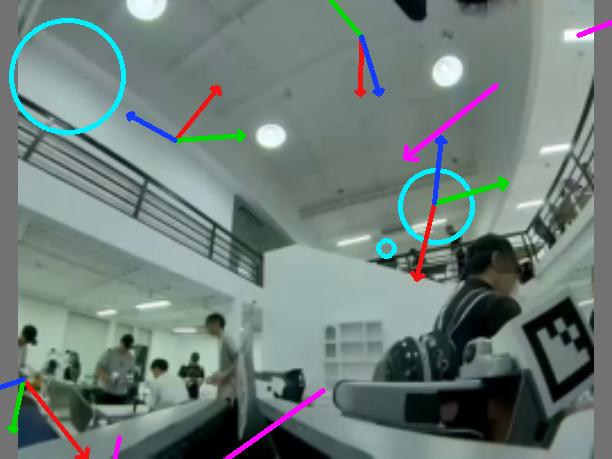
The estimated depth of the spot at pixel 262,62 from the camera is 4.71 m.
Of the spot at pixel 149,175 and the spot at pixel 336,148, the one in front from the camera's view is the spot at pixel 149,175.
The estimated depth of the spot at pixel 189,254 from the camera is 3.65 m.
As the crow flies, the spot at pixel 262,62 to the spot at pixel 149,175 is 3.29 m.
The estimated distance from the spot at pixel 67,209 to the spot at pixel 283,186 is 6.34 m.
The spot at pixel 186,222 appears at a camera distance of 4.12 m.
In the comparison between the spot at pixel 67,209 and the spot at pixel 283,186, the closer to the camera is the spot at pixel 67,209.
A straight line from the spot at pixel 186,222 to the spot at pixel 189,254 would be 0.78 m long.
